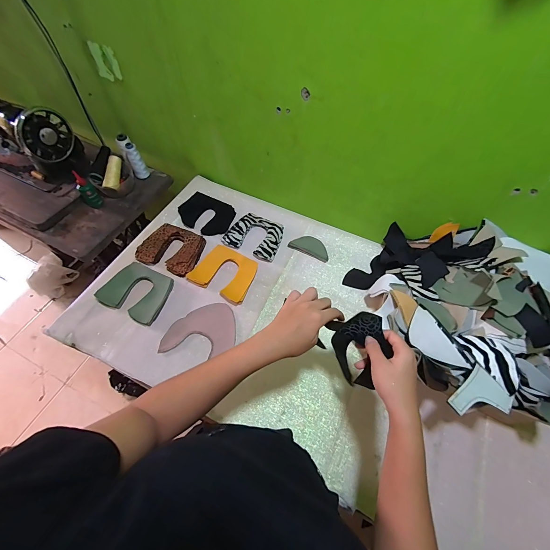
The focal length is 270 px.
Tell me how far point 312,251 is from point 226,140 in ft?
1.288

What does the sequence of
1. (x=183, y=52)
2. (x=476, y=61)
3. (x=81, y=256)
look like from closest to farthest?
(x=476, y=61) < (x=183, y=52) < (x=81, y=256)

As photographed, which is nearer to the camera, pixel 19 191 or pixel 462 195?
pixel 462 195

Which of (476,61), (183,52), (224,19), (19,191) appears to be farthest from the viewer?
(19,191)

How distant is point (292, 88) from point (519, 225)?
58.0 centimetres

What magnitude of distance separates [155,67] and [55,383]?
1.422 meters

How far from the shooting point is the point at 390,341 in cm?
38.4

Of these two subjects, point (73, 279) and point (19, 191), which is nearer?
point (19, 191)

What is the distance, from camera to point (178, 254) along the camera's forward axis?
2.416 feet

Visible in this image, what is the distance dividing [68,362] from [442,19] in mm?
1766

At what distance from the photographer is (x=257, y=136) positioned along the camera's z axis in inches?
27.54

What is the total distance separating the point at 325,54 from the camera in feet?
1.615

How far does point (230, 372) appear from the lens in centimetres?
36.3

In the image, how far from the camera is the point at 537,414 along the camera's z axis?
441 millimetres

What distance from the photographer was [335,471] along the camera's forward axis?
1.664 ft

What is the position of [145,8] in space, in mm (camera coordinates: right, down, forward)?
(-289, -596, 605)

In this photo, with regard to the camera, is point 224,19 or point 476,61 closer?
point 476,61

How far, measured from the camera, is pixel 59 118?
30.49 inches

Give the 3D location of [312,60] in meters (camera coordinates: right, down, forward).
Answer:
(0.072, -0.407, 0.508)

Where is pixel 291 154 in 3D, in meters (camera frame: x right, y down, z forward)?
(0.045, -0.310, 0.693)

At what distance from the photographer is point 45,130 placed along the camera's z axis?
74.9 cm

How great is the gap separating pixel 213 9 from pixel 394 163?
1.567ft

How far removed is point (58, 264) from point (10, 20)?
1.016 metres
